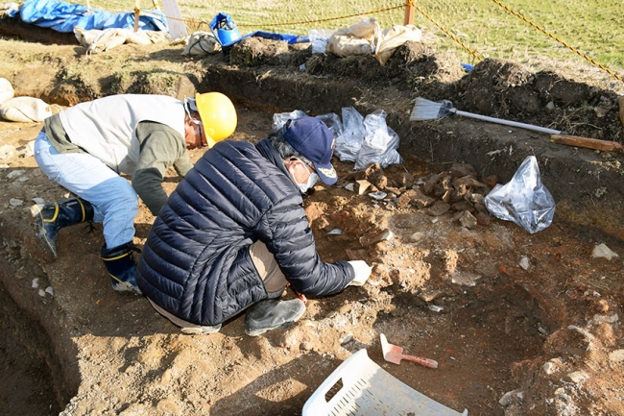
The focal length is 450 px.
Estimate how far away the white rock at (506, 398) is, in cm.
241.2
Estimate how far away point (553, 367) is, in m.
2.365
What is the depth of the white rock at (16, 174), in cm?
469.1
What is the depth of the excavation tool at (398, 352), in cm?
271.1
